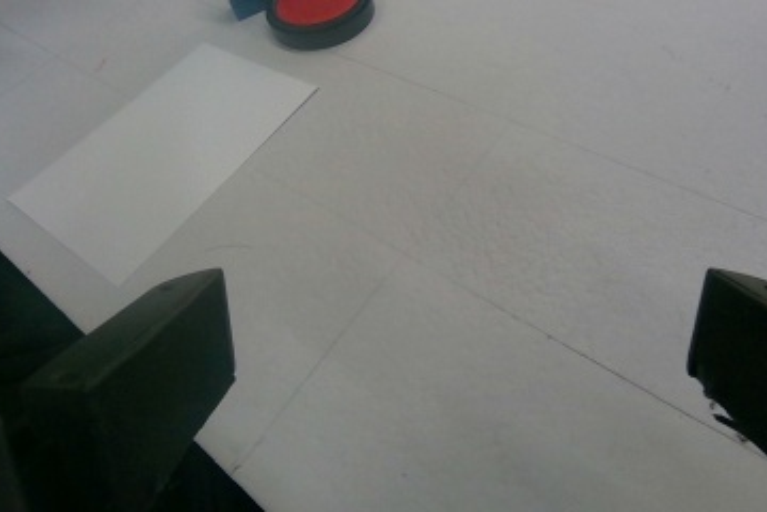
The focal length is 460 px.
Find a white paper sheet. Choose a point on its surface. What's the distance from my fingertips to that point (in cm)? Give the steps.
Where the fingertips would meet: pixel (453, 282), depth ~ 11.2 cm
White paper sheet: pixel (120, 190), depth ~ 24.5 cm
Ahead = object depth - fingertip depth = 24.5 - 11.2 = 13.3 cm
Right of the fingertips ~ -16.6 cm
Down from the fingertips ~ -4.1 cm
Distance = sqrt(ahead**2 + right**2 + down**2) = sqrt(13.3**2 + (-16.6)**2 + (-4.1)**2) = 21.7 cm
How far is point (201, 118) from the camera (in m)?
0.266
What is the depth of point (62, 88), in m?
0.297
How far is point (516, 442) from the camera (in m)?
0.159
